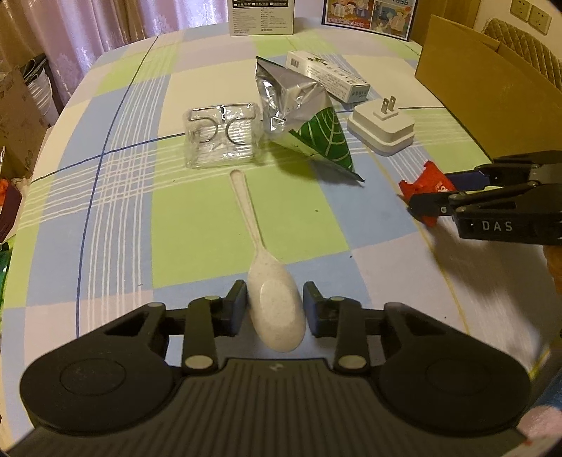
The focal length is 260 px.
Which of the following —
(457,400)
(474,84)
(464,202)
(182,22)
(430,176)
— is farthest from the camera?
(182,22)

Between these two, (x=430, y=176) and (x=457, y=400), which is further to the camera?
(x=430, y=176)

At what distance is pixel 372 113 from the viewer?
245 millimetres

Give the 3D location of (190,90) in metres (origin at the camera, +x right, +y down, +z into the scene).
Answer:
(-0.117, -0.181, 0.310)

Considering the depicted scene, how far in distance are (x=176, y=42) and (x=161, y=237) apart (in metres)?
0.472

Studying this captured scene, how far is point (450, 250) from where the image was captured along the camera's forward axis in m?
0.189

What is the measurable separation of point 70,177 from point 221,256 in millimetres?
217

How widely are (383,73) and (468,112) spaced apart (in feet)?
0.506

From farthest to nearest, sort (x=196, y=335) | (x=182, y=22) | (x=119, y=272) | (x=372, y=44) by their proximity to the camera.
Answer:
1. (x=182, y=22)
2. (x=372, y=44)
3. (x=119, y=272)
4. (x=196, y=335)

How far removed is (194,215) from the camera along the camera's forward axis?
0.206 meters

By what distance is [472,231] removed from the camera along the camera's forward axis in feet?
0.426

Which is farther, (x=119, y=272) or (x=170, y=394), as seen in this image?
(x=119, y=272)

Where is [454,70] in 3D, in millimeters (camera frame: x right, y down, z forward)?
(255, -222, 263)

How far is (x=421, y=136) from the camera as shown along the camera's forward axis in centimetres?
27.0

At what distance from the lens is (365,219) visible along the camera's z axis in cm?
20.5

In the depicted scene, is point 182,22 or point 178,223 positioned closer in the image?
point 178,223

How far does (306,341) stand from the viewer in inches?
5.85

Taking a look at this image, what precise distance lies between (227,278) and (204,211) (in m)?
0.062

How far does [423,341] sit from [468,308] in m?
0.151

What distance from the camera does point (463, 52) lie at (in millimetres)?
232

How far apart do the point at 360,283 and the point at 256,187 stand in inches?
4.54

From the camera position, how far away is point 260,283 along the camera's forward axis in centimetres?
15.2

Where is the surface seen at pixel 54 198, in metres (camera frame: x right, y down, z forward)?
(-0.250, -0.030, 0.216)
